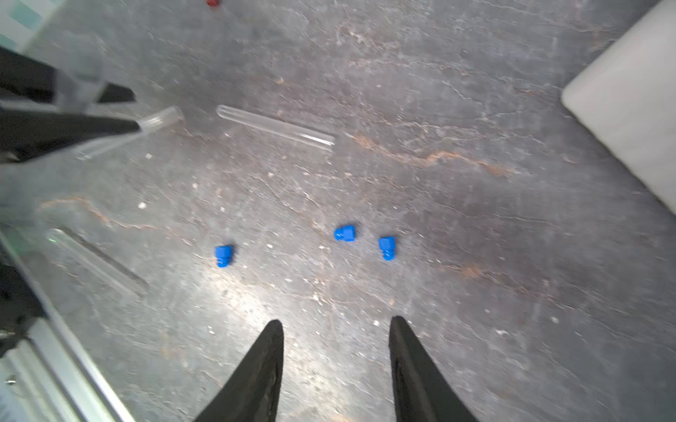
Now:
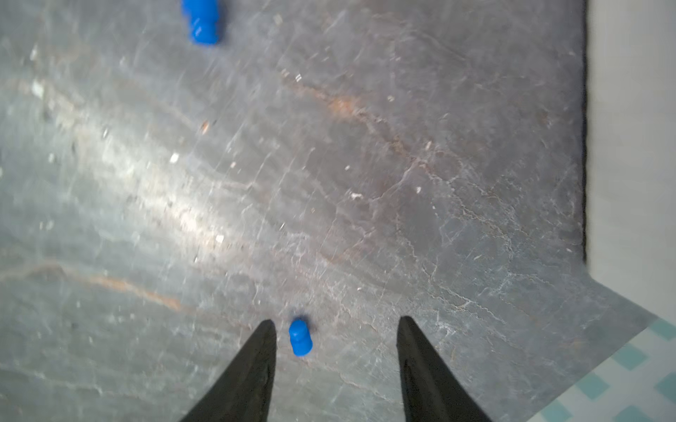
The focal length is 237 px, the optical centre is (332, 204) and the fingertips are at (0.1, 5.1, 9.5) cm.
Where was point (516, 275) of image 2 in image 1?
out of view
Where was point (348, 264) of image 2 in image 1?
[517, 399]
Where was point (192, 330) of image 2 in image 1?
out of view
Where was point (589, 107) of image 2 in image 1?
out of view
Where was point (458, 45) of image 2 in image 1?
[537, 215]
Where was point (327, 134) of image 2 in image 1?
[465, 290]
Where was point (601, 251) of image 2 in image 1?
out of view
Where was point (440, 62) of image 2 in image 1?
[528, 228]
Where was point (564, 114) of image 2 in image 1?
[665, 232]
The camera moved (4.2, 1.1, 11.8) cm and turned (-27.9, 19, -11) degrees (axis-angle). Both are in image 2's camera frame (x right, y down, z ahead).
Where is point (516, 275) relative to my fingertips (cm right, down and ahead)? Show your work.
Same point in image 1: out of view, so can't triangulate
Depth by eye ≈ 22.2 cm
Right of the camera ≈ 17.3 cm
Down from the camera ≈ 6.3 cm
Offset = (right, down, depth) − fingertips = (17.3, 6.3, 22.2) − (0.1, 5.1, 9.5) = (17.2, 1.2, 12.7) cm
Between the fingers? no
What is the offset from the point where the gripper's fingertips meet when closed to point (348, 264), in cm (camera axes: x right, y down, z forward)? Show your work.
Same point in image 1: (517, 399)
Lens distortion: small, but non-square pixels can throw off triangulation
Depth by eye ≈ 18.2 cm
Right of the camera ≈ 1.2 cm
Down from the camera ≈ 4.3 cm
Offset = (right, down, depth) − fingertips = (1.2, 4.3, 18.2) − (0.1, 5.1, 9.5) = (1.1, -0.8, 8.7) cm
Between the fingers? no
